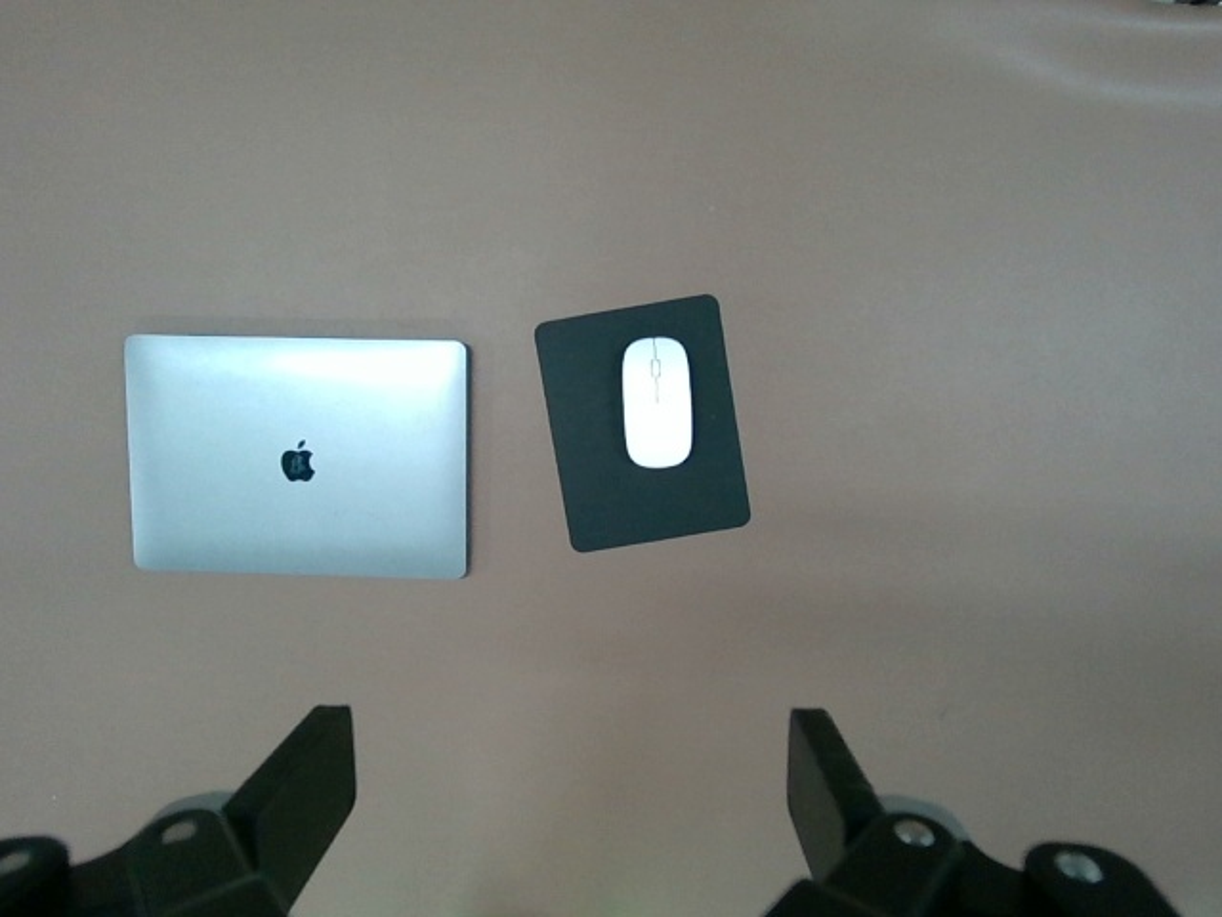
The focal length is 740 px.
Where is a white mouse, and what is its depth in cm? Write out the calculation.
Location: (655, 362)
Edge pixels: (653, 339), (660, 467)
Size in pixels = sqrt((660 - 653)^2 + (467 - 339)^2) = 128 px
Physical size ≈ 11.2 cm
Distance from the camera = focal length * physical size / size in pixels = 740 * 11.2 / 128 = 64.8 cm
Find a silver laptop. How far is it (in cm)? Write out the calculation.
Location: (291, 453)
Edge pixels: (130, 453), (466, 460)
Size in pixels = sqrt((466 - 130)^2 + (460 - 453)^2) = 336 px
Physical size ≈ 30.4 cm
Distance from the camera = focal length * physical size / size in pixels = 740 * 30.4 / 336 = 67.0 cm
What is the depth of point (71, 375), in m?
0.658
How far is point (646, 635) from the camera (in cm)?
67.8
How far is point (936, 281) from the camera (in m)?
0.649
